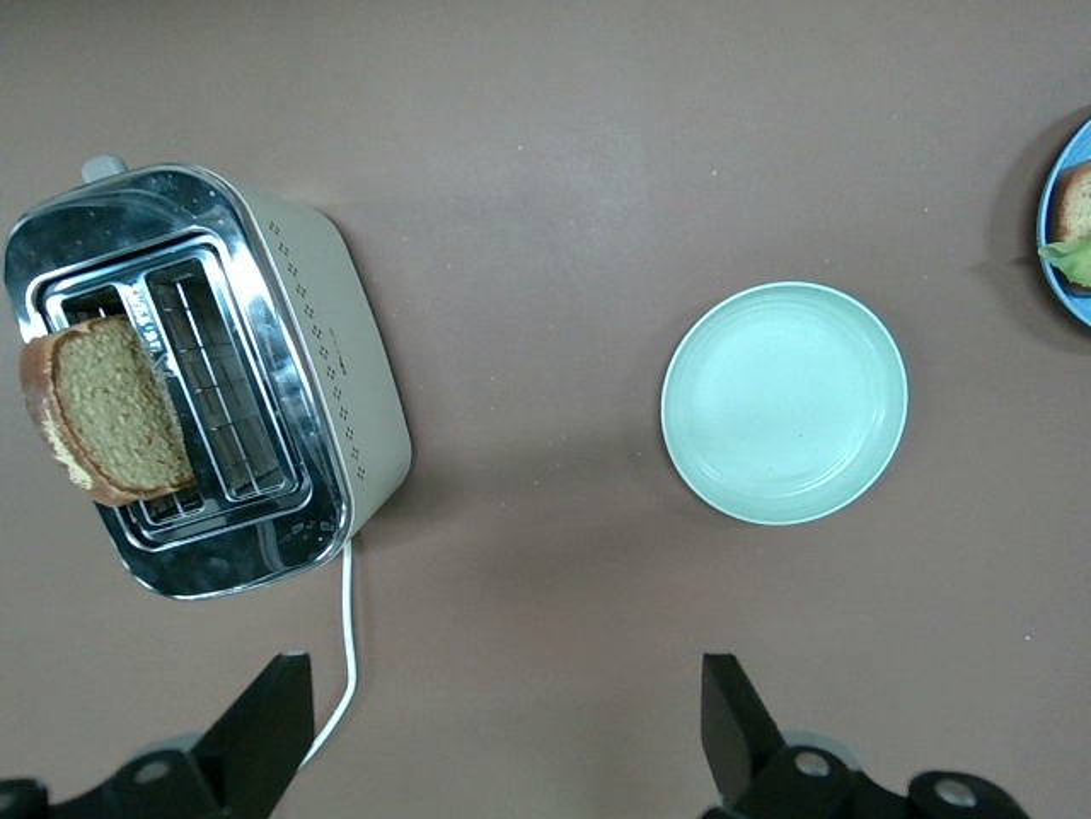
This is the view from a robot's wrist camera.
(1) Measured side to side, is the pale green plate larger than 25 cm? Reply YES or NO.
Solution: NO
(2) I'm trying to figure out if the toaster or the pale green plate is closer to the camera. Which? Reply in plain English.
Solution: That's the toaster.
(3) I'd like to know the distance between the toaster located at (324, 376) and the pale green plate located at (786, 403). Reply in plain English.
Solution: About 36.7 cm, straight-line.
